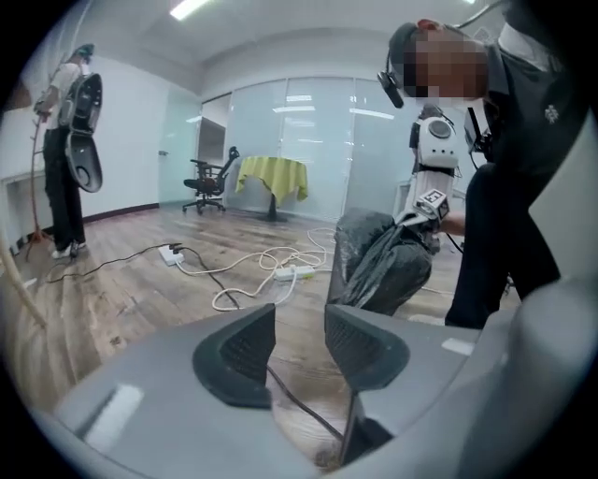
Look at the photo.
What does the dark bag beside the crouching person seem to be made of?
It seems to be made of thin black plastic.
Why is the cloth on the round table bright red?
It isn't red; it's yellow-green.
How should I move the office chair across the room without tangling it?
Roll it slowly, clear of the cables.
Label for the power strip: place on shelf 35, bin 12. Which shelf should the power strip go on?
The power strip should go on shelf 35.
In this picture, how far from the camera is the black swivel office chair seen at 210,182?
It's roughly 1.89 metres from the lens.
